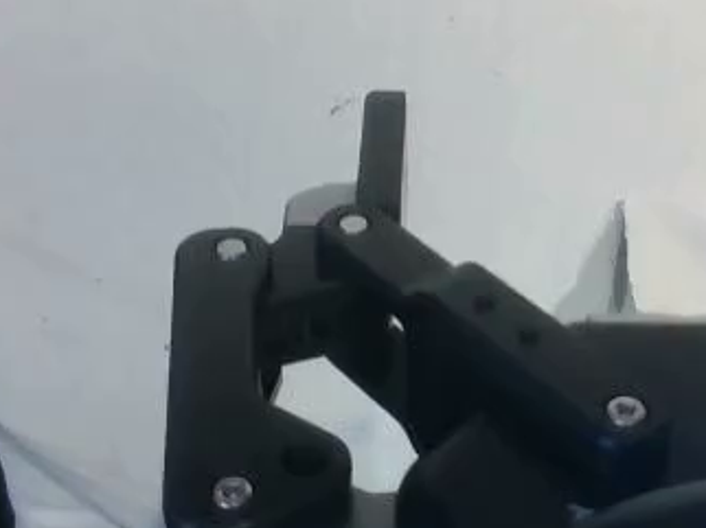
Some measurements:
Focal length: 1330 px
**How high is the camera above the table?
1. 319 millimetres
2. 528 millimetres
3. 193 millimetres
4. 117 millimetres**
2

